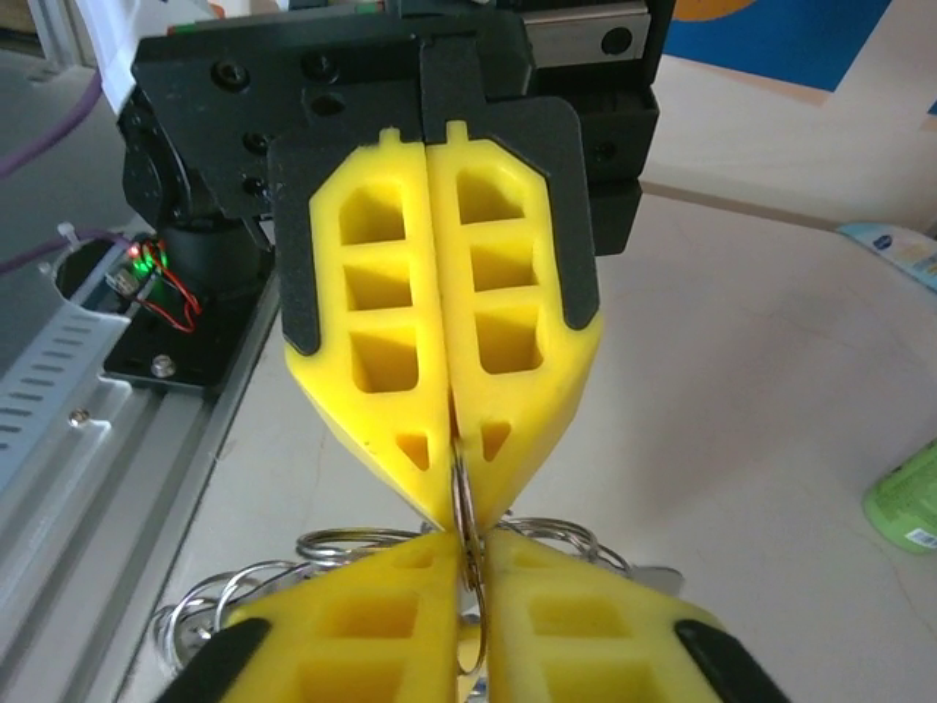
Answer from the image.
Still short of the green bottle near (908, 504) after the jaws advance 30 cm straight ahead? no
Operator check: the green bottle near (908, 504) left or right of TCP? Right, judging by the image.
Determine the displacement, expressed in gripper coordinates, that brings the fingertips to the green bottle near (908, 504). It's 26.7 cm to the right, 16.7 cm down and 20.2 cm forward.
